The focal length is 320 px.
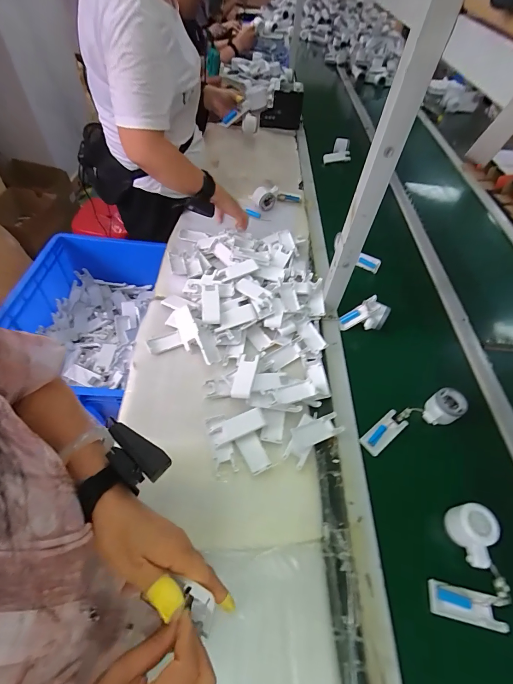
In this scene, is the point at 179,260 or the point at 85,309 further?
the point at 85,309

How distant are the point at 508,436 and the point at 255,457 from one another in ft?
1.770

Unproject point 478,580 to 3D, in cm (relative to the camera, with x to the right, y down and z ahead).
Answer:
(33.4, 36.0, 48.2)

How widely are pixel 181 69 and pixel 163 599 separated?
0.919 metres

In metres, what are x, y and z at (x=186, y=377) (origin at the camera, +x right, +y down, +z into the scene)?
(-0.141, 0.072, 0.646)

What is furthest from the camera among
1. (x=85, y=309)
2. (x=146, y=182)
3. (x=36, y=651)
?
(x=85, y=309)

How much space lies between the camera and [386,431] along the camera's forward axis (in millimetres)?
616

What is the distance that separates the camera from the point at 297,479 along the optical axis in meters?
0.542

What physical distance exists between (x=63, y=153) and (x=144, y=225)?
26.9 centimetres

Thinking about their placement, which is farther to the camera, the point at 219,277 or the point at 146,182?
the point at 146,182

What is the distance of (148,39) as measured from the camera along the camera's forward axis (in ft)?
1.958

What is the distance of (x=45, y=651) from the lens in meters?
0.229

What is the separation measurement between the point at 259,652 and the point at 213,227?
35.53 inches

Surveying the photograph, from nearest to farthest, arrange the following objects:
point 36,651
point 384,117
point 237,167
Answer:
1. point 36,651
2. point 384,117
3. point 237,167

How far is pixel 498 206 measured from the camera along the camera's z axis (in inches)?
47.90

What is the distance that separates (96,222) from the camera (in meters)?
1.043

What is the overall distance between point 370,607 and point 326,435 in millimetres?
249

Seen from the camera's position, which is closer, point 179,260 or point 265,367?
point 265,367

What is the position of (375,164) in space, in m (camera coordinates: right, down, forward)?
(0.200, -0.300, 0.539)

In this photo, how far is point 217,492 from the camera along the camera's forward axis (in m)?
0.516

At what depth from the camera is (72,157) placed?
891mm

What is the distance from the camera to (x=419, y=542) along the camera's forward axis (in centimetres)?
51.1

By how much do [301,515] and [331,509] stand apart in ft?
0.180
